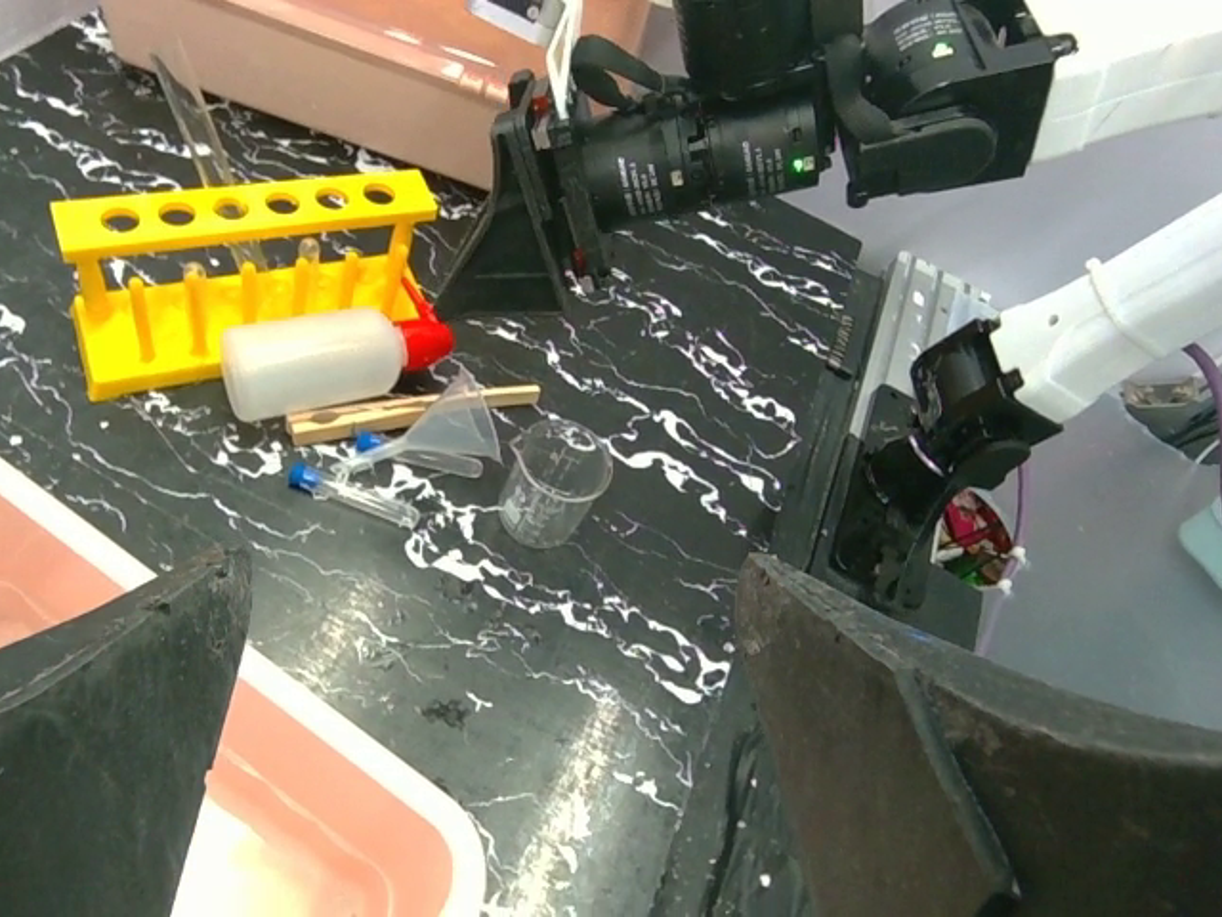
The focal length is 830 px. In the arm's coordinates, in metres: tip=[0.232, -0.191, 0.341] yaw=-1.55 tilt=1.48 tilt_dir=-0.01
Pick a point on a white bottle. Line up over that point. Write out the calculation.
White bottle: pixel (312, 362)
Spot straight below the gripper: (355, 815)
Gap right in the picture ≈ -0.047 m
Gap up in the picture ≈ 0.269 m
Picture right, in the arm's axes = (cos(yaw), sin(yaw)) = (cos(-1.55), sin(-1.55)) = (0.021, -1.000)
Picture up, in the arm's axes = (-sin(yaw), cos(yaw)) = (1.000, 0.021)
Move = gap right × picture right + gap up × picture up = -0.047 × (0.021, -1.000) + 0.269 × (1.000, 0.021) = (0.268, 0.053) m
New position = tip + move = (0.232, -0.191) + (0.268, 0.053) = (0.500, -0.138) m
Length of the move = √(0.268² + 0.053²) = 0.273 m
Lined up before the move (within 0.02 m)? 0.273 ≥ 0.02, so no
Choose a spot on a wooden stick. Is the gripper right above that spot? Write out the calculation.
Wooden stick: pixel (329, 425)
Spot straight below the gripper: (355, 815)
Gap right in the picture ≈ -0.032 m
Gap up in the picture ≈ 0.250 m
Picture right, in the arm's axes = (cos(yaw), sin(yaw)) = (cos(-1.55), sin(-1.55)) = (0.021, -1.000)
Picture up, in the arm's axes = (-sin(yaw), cos(yaw)) = (1.000, 0.021)
Move = gap right × picture right + gap up × picture up = -0.032 × (0.021, -1.000) + 0.250 × (1.000, 0.021) = (0.249, 0.037) m
New position = tip + move = (0.232, -0.191) + (0.249, 0.037) = (0.481, -0.154) m
Length of the move = √(0.249² + 0.037²) = 0.252 m
Lined up (within 0.02 m)? 0.252 ≥ 0.02, so no
